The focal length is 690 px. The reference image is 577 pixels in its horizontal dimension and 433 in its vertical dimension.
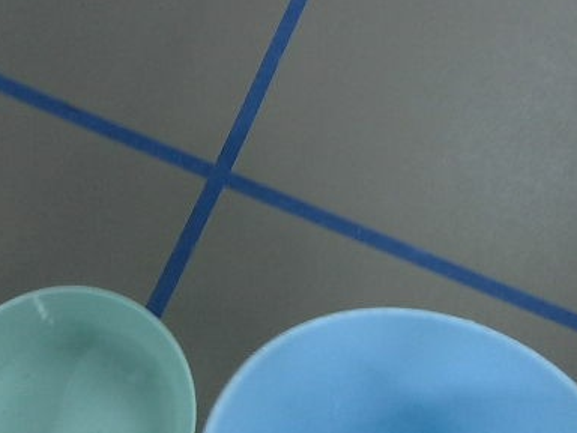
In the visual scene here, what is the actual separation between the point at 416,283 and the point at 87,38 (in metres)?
0.239

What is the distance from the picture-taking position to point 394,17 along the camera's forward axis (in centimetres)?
44.0

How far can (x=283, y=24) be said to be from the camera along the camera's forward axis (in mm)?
430

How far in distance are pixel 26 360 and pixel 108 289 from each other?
52 millimetres

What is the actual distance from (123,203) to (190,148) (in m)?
0.049

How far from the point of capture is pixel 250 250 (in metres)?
0.387

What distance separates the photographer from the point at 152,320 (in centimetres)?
35.5

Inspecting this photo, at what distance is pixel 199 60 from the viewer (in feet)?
1.370

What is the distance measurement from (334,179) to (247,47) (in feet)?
0.323

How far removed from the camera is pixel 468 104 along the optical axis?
42.8 centimetres

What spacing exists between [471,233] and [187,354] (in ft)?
0.576

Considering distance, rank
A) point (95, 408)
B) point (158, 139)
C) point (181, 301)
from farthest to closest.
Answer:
point (158, 139) > point (181, 301) > point (95, 408)

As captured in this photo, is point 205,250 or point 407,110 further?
point 407,110

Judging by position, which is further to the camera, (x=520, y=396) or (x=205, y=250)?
(x=205, y=250)

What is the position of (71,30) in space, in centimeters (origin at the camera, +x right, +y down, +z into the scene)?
(-12.7, -10.9, 41.5)

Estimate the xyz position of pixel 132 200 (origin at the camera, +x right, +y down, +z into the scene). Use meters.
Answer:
(-0.086, -0.009, 0.389)

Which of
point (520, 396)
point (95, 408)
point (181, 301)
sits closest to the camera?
point (520, 396)

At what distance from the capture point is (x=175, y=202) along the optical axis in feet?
1.282

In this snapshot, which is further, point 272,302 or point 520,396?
point 272,302

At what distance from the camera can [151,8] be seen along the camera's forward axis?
0.424 meters

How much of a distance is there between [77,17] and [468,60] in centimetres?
24.1

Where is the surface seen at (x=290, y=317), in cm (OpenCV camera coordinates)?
(0.1, 5.5, 37.9)

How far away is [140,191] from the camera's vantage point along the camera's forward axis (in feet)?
1.283
